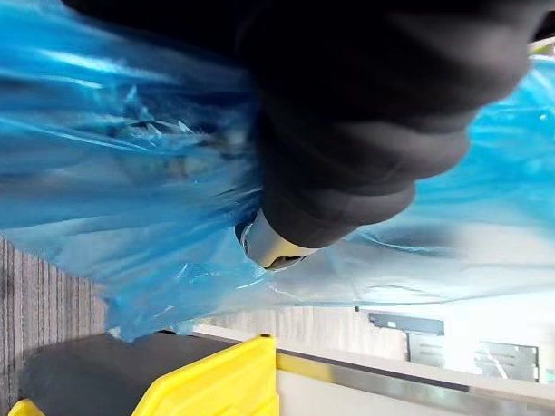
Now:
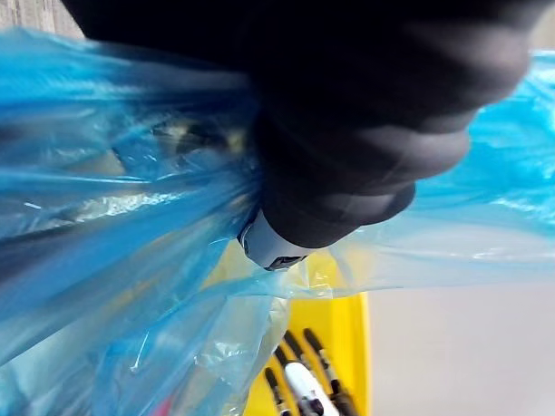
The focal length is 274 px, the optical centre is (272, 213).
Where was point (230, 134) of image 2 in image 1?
moved
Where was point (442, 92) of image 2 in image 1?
on the gripper
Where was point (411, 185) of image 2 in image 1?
on the gripper
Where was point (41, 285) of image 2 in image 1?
out of view
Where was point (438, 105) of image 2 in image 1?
on the gripper
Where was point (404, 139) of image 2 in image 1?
on the gripper
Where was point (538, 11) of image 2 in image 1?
on the gripper
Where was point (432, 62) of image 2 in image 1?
on the gripper
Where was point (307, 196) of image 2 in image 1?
on the gripper
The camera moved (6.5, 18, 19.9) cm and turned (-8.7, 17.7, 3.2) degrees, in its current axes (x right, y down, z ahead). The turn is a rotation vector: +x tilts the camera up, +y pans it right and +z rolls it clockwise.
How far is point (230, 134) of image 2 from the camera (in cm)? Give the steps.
Match in image 1: it moved, so can't triangulate
Estimated depth ≈ 10.5 cm
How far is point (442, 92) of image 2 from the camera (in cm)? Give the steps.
Match in image 1: it moves with the camera, so can't triangulate
Estimated depth ≈ 5.0 cm
